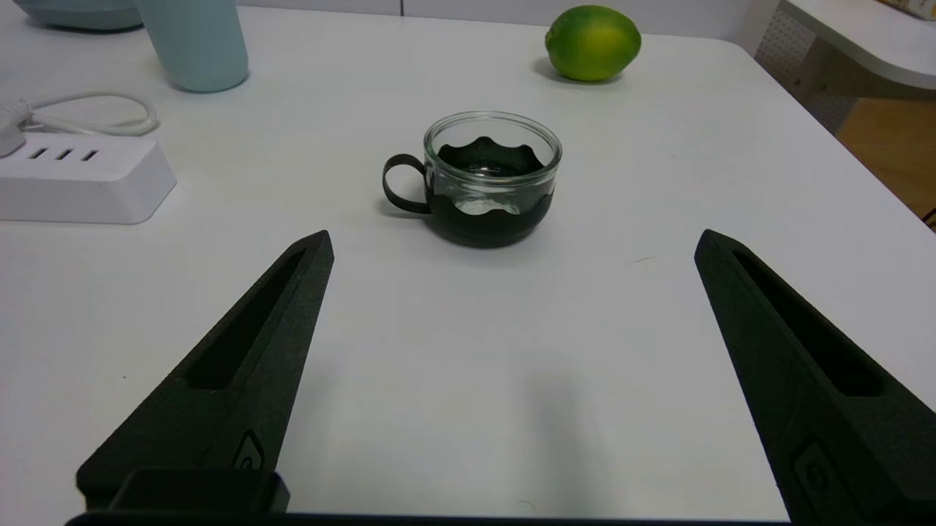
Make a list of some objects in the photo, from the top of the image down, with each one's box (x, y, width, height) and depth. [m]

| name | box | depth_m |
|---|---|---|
| light blue cup | [135, 0, 113, 92] | 0.372 |
| green lime | [546, 5, 95, 76] | 0.418 |
| glass cup | [383, 111, 179, 134] | 0.241 |
| white power strip | [0, 132, 176, 92] | 0.251 |

